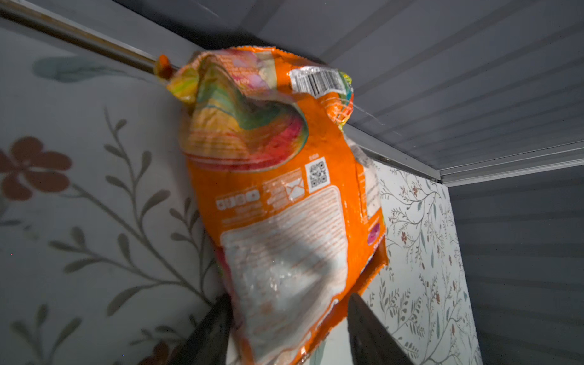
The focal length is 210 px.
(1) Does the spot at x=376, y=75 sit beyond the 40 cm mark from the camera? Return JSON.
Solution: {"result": false}
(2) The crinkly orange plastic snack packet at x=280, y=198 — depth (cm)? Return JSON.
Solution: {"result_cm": 8.0}
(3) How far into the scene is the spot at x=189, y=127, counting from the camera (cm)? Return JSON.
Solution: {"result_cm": 7.5}
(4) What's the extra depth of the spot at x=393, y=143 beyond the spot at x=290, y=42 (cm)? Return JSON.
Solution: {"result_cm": 19.7}
